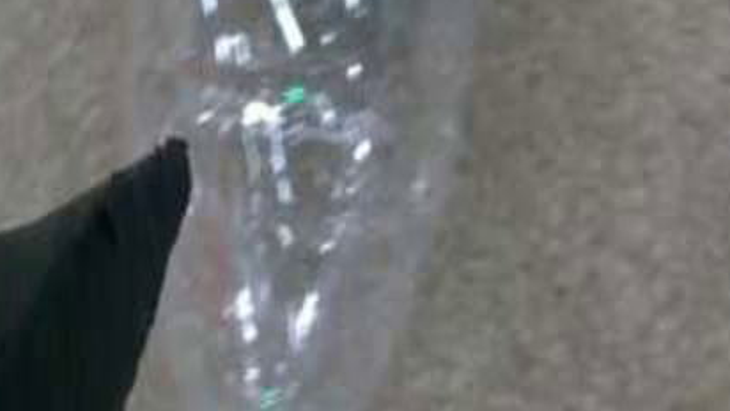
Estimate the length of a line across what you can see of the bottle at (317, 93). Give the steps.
Actual size ≈ 5.5 cm
Edges: (135, 82), (464, 102)
Size in pixels = √((464 − 135)² + (102 − 82)²) = 330 px
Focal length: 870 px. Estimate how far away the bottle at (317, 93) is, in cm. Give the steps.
Distance = focal length × actual size / size in pixels = 870 × 5.5 / 330 = 14.5 cm
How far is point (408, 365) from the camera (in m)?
0.176
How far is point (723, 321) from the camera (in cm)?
17.1
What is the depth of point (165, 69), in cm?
13.6
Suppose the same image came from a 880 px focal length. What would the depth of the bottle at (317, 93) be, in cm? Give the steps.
Distance = focal length × actual size / size in pixels = 880 × 5.5 / 330 = 14.7 cm
